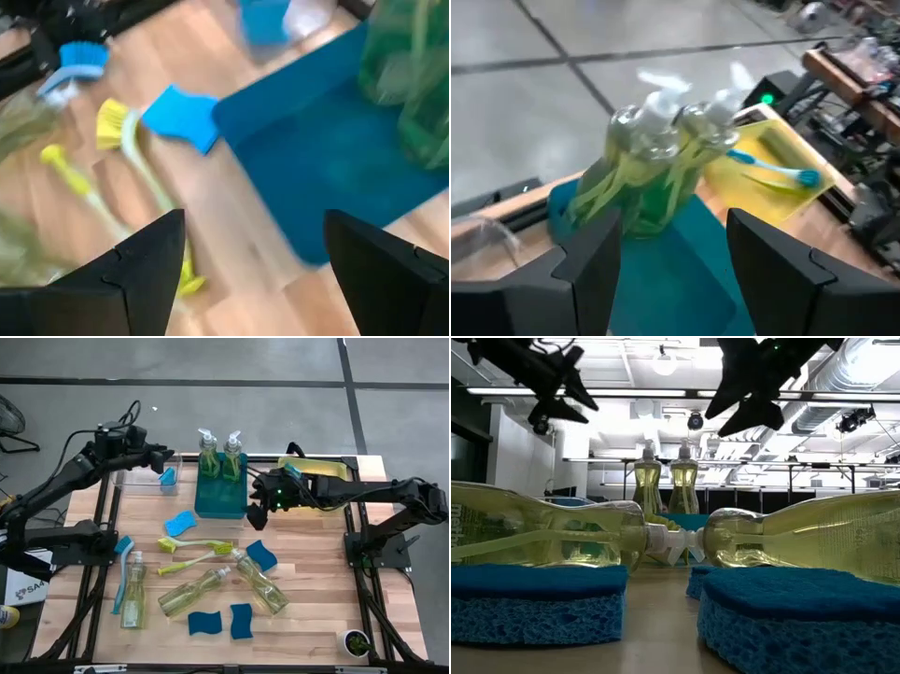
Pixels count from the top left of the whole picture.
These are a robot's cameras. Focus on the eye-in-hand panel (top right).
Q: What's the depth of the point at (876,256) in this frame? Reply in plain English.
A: In camera coordinates, the point at (876,256) has a depth of 65 cm.
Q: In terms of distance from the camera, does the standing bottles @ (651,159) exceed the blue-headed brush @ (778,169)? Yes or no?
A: no
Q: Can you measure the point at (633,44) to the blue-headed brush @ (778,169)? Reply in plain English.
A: The blue-headed brush @ (778,169) lies at a distance from the point at (633,44) of about 226 cm.
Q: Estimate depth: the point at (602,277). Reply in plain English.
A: From the lens, the point at (602,277) is about 7 cm away.
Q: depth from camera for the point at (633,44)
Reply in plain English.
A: The point at (633,44) appears at a camera distance of 255 cm.
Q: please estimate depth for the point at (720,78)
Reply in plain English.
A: As far as I can tell, the point at (720,78) is 289 cm from the camera.
